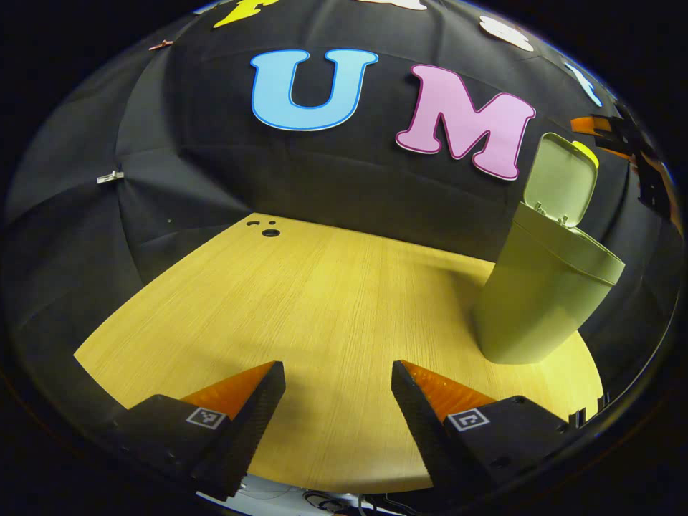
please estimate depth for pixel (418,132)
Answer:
47.5 centimetres.
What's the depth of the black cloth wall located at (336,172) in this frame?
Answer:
59.0 centimetres.
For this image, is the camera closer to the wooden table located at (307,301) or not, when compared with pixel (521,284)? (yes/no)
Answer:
No.
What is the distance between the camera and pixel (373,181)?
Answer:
59.3 centimetres.
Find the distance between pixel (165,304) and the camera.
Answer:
32.9 centimetres.
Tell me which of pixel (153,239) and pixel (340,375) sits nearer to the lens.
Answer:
Pixel (340,375).
